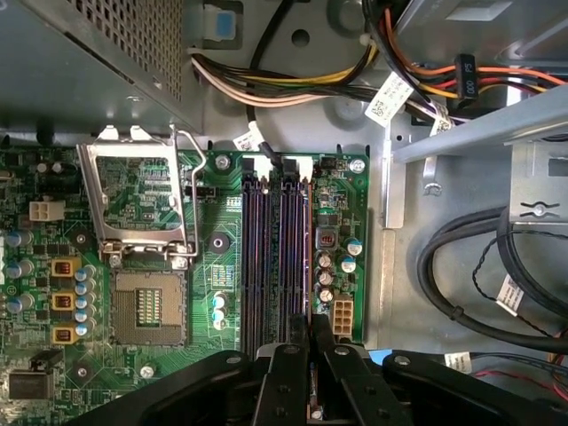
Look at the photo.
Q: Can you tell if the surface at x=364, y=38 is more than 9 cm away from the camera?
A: yes
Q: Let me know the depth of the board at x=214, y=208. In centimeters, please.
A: Estimated at 18.9 cm.
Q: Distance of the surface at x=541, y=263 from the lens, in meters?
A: 0.203 m, roughly.
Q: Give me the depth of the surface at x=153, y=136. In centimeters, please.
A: 16.2 cm from the camera.
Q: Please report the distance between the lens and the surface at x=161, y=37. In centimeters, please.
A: Estimated at 12.9 cm.
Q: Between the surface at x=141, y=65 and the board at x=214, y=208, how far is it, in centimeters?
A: I'd say 8.9 cm.
